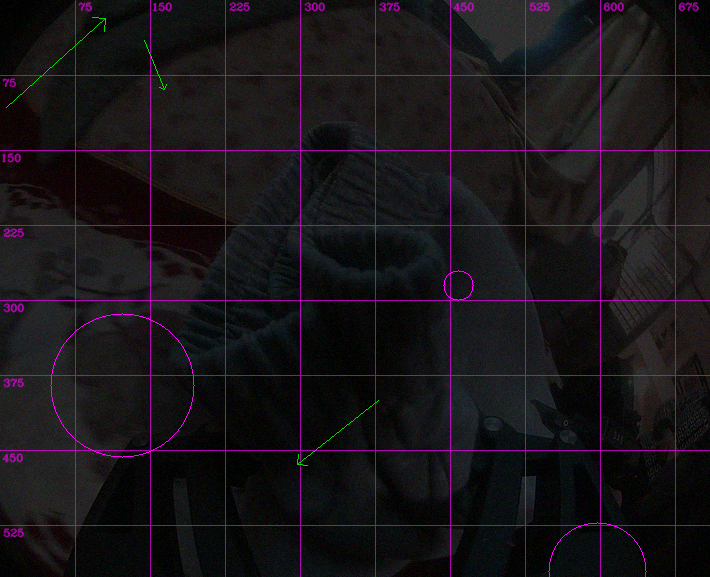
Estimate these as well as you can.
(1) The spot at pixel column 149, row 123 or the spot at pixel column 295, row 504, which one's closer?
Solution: The spot at pixel column 295, row 504
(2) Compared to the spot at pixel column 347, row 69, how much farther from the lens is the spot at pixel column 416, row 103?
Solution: About 7.2 cm
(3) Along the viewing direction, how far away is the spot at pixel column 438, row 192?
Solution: About 9.5 cm
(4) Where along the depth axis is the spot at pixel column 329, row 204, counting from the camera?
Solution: About 8.2 cm
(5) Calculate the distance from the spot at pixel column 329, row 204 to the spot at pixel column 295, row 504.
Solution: About 9.6 cm
